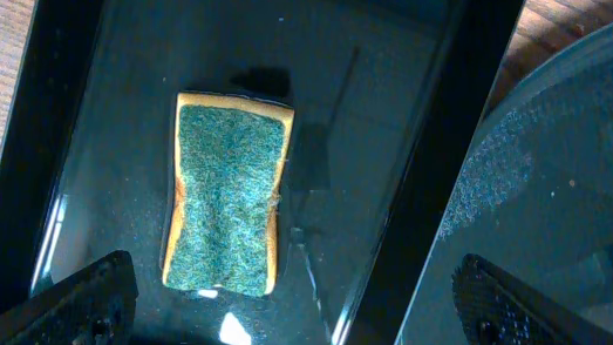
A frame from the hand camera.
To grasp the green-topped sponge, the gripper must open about five centimetres.
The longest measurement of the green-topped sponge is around nine centimetres.
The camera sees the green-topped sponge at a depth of seventeen centimetres.
